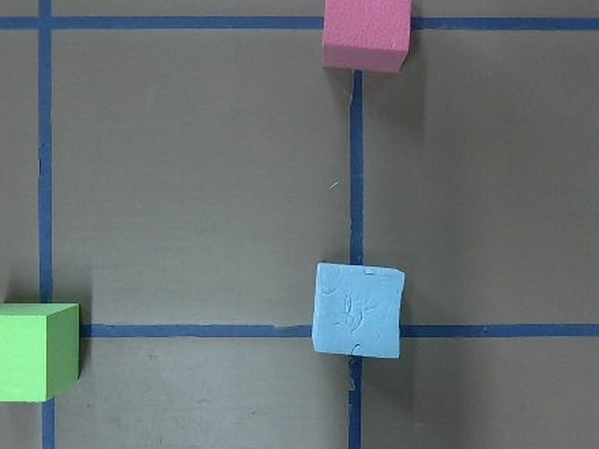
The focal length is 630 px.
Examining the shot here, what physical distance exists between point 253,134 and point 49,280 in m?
0.20

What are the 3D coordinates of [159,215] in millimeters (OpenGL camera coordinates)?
(-108, 7, -494)

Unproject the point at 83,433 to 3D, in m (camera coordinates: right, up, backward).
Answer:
(-0.169, -0.164, -0.493)

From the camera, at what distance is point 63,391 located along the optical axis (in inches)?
19.42

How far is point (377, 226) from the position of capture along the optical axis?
49.1 cm

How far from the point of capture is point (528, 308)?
48.8 cm

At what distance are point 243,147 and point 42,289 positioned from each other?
191 millimetres

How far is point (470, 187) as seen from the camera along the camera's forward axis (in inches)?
19.28

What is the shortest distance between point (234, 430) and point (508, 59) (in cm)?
35.9

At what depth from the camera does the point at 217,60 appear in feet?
1.62

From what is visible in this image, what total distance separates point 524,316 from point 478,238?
0.233 feet

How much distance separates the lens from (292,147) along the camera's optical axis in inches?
19.39

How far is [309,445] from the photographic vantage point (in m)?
0.49

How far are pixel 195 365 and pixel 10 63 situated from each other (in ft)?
0.90

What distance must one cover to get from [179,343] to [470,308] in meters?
0.23

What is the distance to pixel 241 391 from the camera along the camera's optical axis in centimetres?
49.1

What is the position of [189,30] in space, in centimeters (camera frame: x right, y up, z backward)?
(-8.4, 15.0, -49.4)

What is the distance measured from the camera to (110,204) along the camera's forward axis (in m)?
0.49
